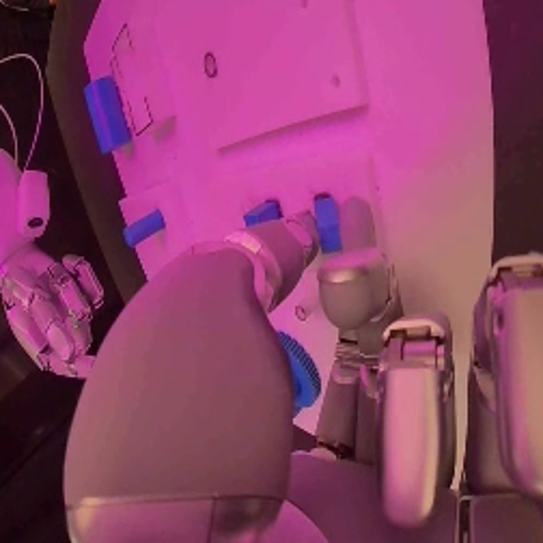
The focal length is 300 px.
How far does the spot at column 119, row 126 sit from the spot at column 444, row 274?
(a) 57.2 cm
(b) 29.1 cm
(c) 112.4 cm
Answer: (b)
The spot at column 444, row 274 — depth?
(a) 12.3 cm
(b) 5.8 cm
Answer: (a)
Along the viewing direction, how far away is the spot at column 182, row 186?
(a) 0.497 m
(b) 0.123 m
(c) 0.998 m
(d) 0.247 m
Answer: (d)
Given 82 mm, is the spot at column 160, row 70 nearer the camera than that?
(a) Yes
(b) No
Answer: (b)
